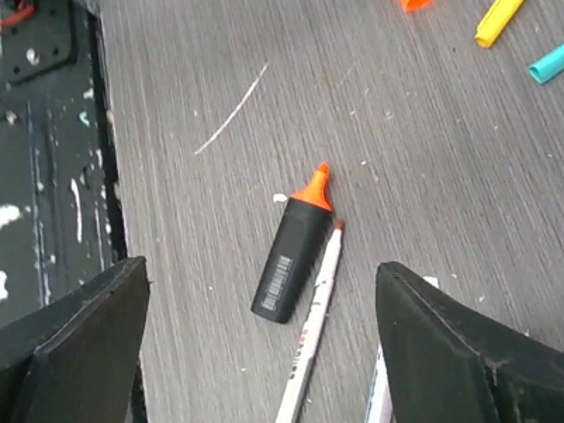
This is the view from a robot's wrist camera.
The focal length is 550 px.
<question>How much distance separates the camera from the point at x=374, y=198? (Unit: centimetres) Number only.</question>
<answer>33.3</answer>
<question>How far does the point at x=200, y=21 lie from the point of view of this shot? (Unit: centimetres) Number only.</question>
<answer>40.8</answer>
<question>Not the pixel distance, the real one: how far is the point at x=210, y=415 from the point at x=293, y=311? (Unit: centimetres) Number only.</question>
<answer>8.1</answer>
